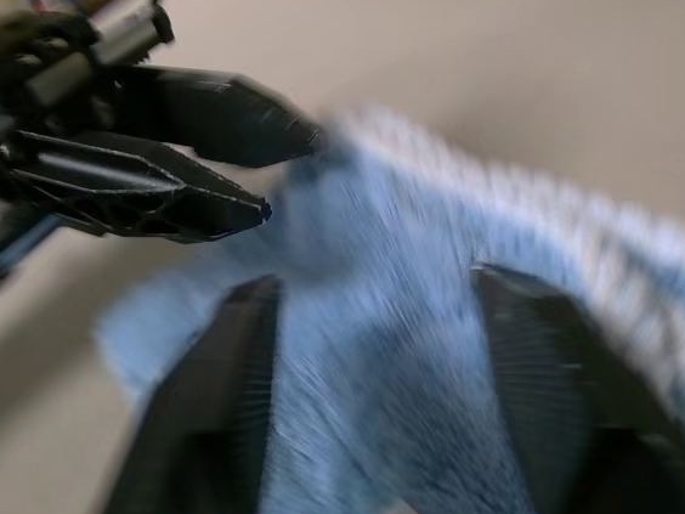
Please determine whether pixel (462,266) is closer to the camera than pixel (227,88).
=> Yes
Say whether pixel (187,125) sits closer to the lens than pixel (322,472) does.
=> No
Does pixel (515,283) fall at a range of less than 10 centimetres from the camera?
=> Yes
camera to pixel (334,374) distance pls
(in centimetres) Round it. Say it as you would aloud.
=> Eleven centimetres
